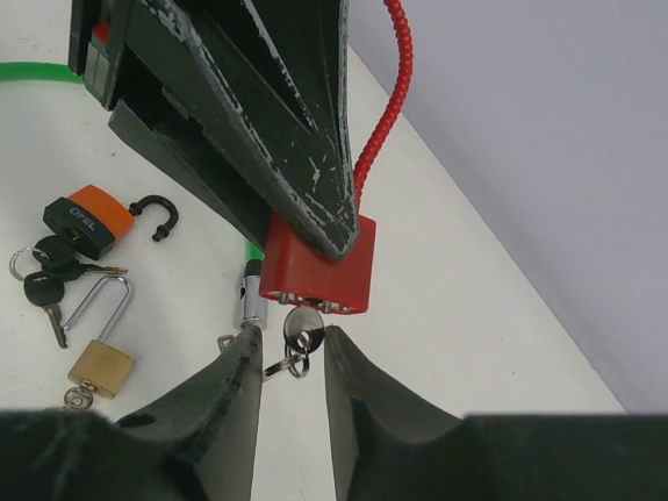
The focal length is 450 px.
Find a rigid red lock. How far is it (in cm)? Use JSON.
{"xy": [300, 276], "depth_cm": 13.0}
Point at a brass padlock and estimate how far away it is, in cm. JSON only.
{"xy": [103, 366], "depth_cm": 27.0}
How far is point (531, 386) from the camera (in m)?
0.479
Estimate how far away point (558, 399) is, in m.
0.492
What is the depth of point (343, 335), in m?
0.132
